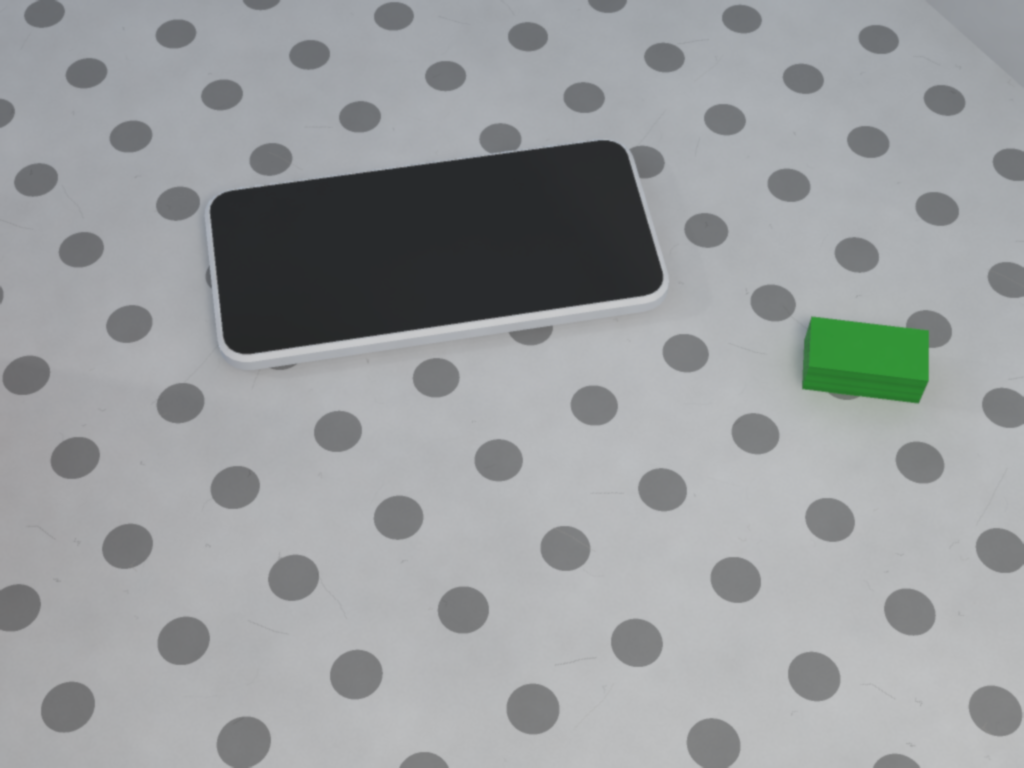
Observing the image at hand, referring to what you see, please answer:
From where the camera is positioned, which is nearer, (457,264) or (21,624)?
(21,624)

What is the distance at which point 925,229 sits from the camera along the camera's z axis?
1.843ft

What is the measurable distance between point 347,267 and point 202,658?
146 mm

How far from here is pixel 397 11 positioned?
0.618 m

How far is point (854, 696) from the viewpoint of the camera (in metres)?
0.466

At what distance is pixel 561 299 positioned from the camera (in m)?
0.533

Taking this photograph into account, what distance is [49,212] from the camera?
562 millimetres

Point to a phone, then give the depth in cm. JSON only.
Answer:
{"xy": [430, 253], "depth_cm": 54.3}

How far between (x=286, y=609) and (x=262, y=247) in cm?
13.5

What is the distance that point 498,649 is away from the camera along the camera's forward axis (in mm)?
473

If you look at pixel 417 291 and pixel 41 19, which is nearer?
pixel 417 291

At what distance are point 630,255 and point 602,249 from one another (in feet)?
0.033

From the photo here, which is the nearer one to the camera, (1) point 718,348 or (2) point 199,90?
(1) point 718,348

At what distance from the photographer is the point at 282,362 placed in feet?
1.719

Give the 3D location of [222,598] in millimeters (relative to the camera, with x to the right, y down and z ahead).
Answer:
(-90, 66, 481)

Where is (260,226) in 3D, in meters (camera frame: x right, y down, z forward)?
(-0.089, -0.056, 0.549)

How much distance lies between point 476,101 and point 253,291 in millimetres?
122

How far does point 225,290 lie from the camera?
0.534 metres
